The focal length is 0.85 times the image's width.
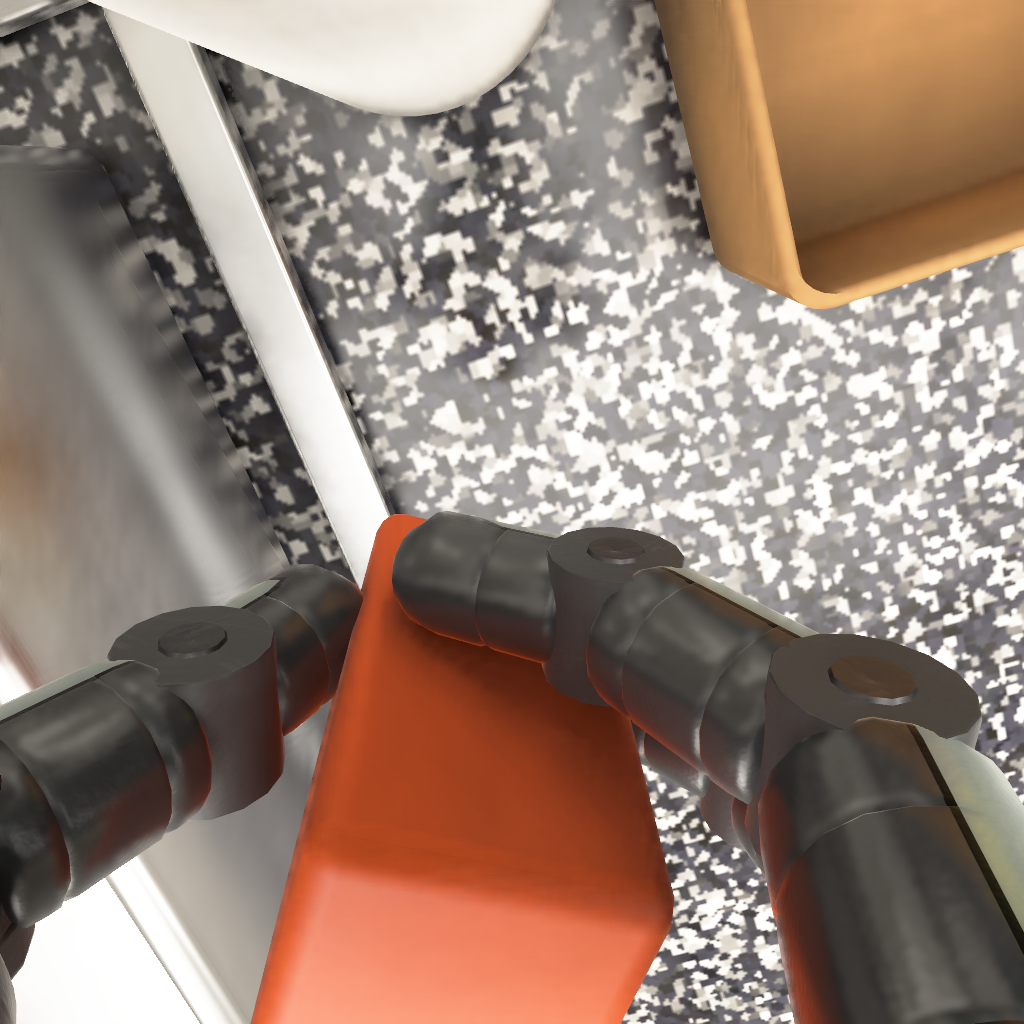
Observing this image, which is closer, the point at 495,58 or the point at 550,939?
the point at 550,939

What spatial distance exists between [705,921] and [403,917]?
322mm

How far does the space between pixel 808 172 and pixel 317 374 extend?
155 millimetres

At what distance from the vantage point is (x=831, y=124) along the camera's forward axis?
0.248 metres

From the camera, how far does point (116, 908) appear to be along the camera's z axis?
13.50 inches

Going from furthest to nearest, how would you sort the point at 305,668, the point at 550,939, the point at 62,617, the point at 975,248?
the point at 975,248 → the point at 62,617 → the point at 305,668 → the point at 550,939

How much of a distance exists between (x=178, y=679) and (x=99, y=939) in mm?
323

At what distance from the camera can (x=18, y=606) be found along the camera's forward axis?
6.28 inches

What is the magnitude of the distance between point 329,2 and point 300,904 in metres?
0.085

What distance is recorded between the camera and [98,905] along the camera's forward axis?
342 mm

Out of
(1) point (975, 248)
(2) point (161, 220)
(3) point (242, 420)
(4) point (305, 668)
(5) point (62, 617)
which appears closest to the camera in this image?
(4) point (305, 668)

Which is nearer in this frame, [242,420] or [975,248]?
[975,248]

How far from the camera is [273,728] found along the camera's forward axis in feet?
0.342

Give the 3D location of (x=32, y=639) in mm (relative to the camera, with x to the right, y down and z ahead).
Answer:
(-88, 23, 160)

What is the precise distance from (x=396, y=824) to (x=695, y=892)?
12.32 inches

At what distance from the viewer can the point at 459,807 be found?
0.288 feet

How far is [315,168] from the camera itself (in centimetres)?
25.4

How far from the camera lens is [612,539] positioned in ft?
0.344

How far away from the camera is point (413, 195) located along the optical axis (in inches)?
10.13

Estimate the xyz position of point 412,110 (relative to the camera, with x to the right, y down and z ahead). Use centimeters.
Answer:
(-2.6, -10.3, 22.6)

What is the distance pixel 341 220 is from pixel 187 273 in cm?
5.0

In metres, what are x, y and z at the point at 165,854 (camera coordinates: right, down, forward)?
(-0.071, 0.070, 0.180)

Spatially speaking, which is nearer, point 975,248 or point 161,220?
point 975,248
